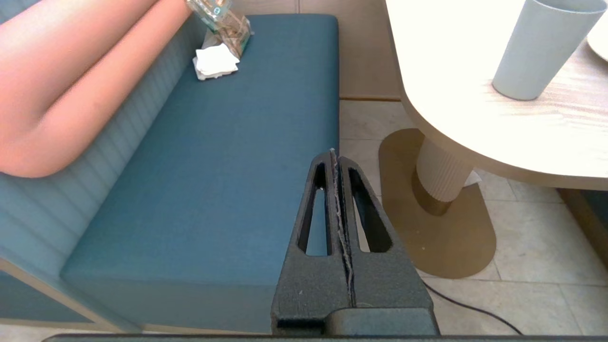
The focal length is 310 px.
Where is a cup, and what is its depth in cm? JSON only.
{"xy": [539, 47], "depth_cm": 35.7}
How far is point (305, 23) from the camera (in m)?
1.277
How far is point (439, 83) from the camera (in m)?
0.447
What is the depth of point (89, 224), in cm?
65.6
